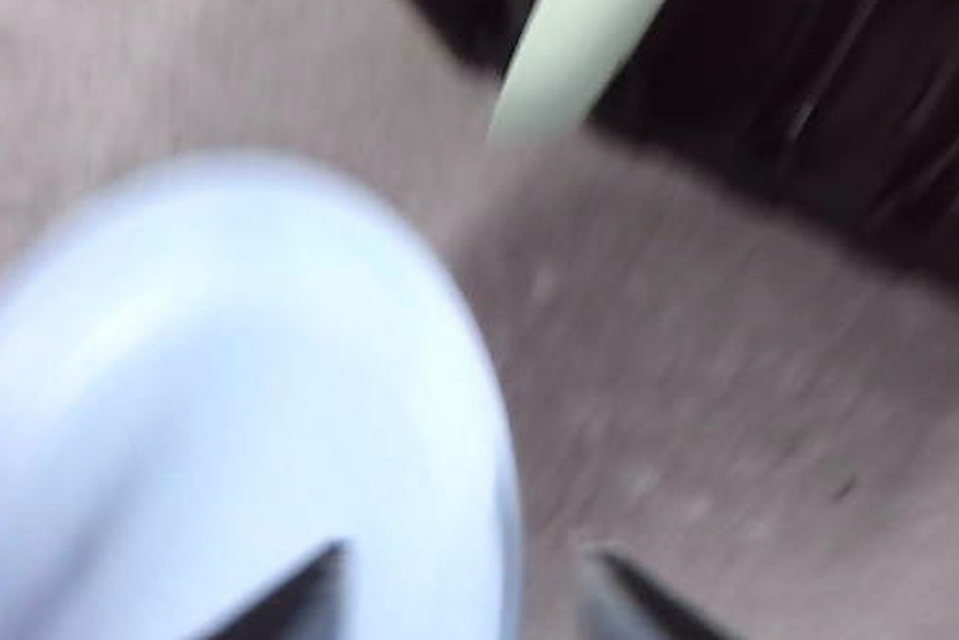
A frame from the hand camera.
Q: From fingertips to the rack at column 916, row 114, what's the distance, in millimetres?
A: 277 mm
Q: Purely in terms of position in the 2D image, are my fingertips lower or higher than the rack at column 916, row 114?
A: lower
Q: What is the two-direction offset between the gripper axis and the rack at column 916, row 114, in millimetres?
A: right by 163 mm, up by 54 mm
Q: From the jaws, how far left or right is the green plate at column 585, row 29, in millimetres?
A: right by 29 mm
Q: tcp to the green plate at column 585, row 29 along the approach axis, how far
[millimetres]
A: 132 mm
